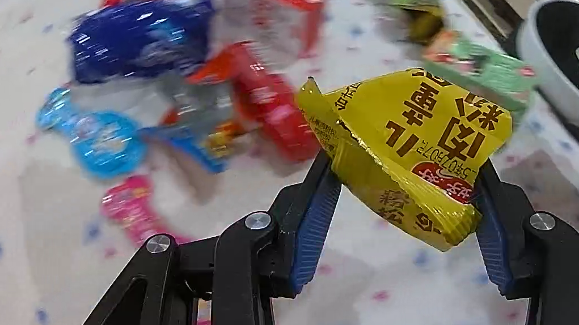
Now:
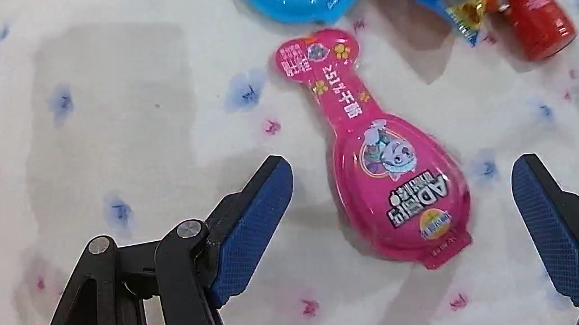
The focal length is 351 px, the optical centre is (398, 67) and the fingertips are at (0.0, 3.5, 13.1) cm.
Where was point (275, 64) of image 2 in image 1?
[104, 208]
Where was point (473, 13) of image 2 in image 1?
[214, 144]
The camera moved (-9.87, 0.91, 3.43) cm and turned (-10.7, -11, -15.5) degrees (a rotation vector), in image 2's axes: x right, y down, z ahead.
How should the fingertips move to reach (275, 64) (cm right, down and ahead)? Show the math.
Match in image 1: (104, 208)
Lens distortion: too large to triangulate
Depth by eye ≈ 13.9 cm
Right of the camera ≈ -5.1 cm
Down from the camera ≈ -0.1 cm
Offset = (right, down, depth) − fingertips = (-5.1, -0.1, 13.9) − (0.0, 3.5, 13.1) = (-5.1, -3.6, 0.8) cm
Between the fingers? no
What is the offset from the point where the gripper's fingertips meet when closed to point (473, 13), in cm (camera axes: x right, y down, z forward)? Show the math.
Match in image 1: (214, 144)
Lens distortion: too large to triangulate
Depth by eye ≈ 15.1 cm
Right of the camera = (x − centre x) × depth / focal length = (473 − 398) × 15.1 / 351 = 3.2 cm
Down from the camera = (y − centre y) × depth / focal length = (13 − 67) × 15.1 / 351 = -2.3 cm
Offset = (right, down, depth) − fingertips = (3.2, -2.3, 15.1) − (0.0, 3.5, 13.1) = (3.2, -5.8, 2.0) cm
Between the fingers? no
